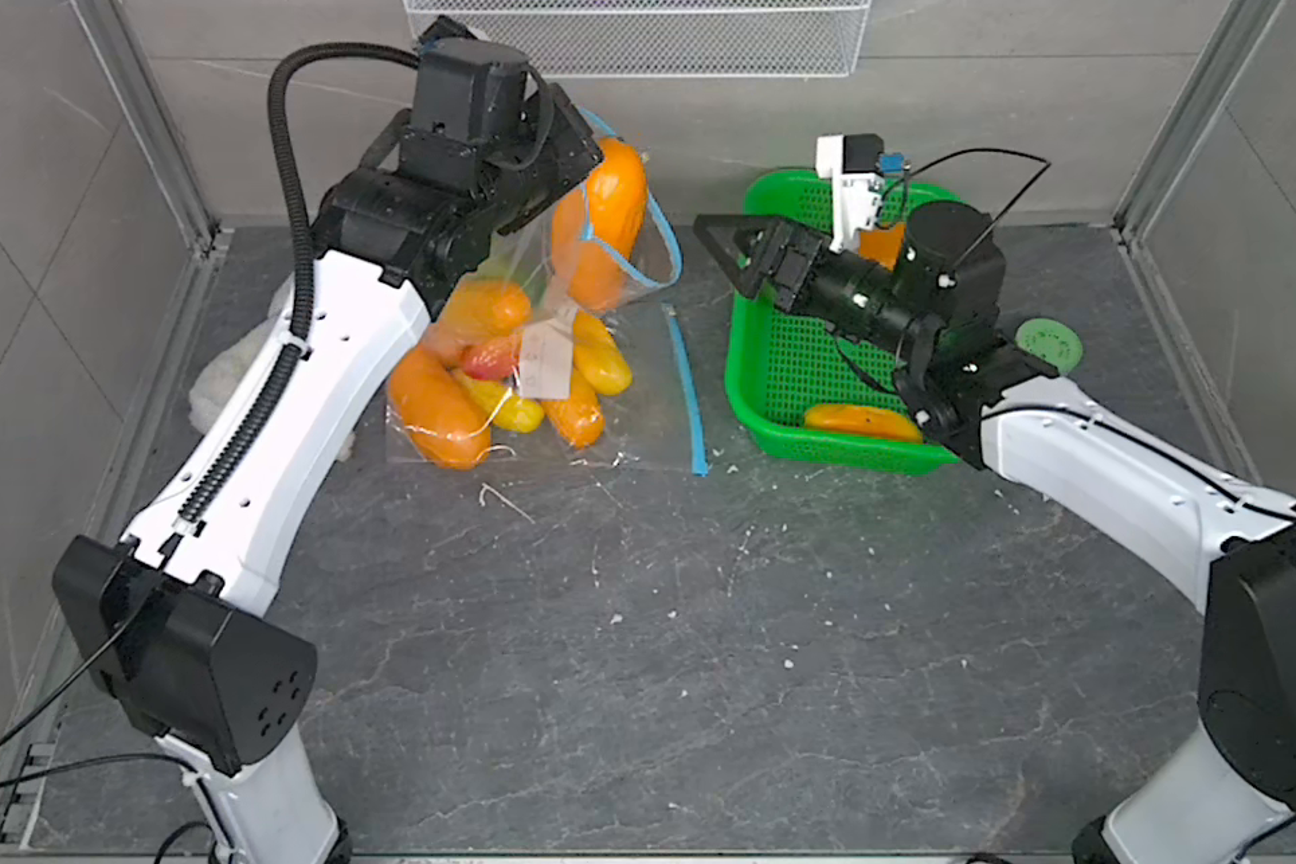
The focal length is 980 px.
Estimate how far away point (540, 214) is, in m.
0.699
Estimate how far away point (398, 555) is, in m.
0.953
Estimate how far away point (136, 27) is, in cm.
105.7
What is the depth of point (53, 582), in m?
0.449
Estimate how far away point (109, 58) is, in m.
1.045
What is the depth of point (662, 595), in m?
0.926
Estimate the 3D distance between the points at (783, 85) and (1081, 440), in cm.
62.4
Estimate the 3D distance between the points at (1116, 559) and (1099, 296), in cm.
35.0
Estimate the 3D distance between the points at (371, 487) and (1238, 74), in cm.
103.1
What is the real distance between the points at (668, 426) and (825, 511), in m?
0.180
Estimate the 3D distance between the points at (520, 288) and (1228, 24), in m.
0.811
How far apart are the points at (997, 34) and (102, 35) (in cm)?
95.3
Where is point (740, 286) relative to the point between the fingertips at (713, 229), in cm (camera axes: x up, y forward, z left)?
-4.9, -7.7, -1.2
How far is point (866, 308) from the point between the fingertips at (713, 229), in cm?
14.9
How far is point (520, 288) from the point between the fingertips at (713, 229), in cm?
17.7
